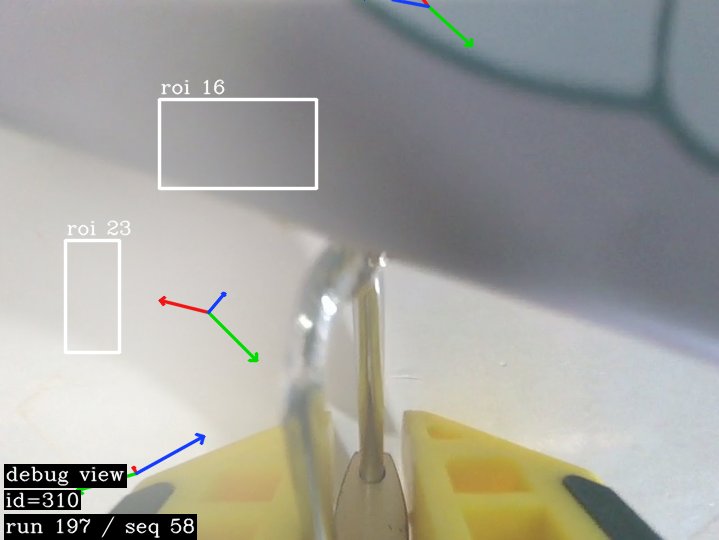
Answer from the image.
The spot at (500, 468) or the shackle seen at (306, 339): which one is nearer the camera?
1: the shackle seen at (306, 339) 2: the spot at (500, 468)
2

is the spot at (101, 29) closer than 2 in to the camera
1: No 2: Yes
1

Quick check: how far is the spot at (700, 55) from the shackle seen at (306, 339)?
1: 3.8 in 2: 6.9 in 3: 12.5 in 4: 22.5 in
1

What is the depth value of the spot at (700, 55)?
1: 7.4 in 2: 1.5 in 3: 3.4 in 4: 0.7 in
3

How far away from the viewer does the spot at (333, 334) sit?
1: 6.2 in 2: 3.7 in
2

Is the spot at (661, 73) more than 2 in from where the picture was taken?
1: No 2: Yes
2

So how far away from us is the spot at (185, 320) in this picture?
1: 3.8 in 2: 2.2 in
1

